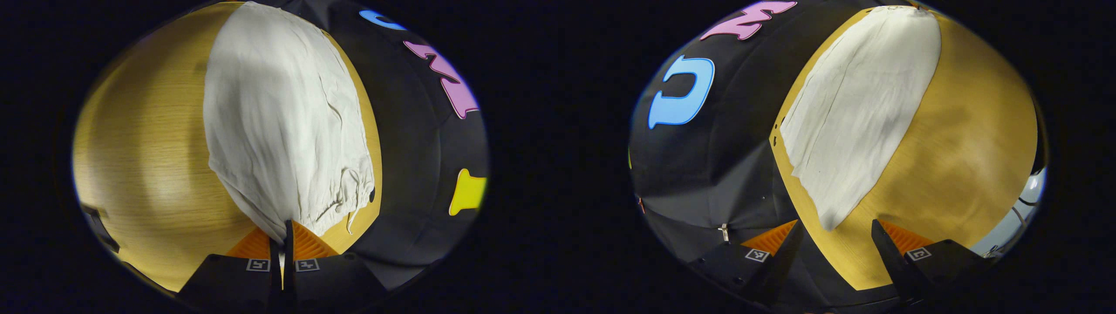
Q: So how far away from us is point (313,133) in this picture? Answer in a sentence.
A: The depth is 158 millimetres.
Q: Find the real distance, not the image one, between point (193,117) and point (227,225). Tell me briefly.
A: 112 millimetres or so.
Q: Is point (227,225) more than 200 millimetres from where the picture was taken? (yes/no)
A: No
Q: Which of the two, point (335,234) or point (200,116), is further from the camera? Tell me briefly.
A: point (335,234)
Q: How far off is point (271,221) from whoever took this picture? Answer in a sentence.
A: Point (271,221) sits about 113 millimetres away.
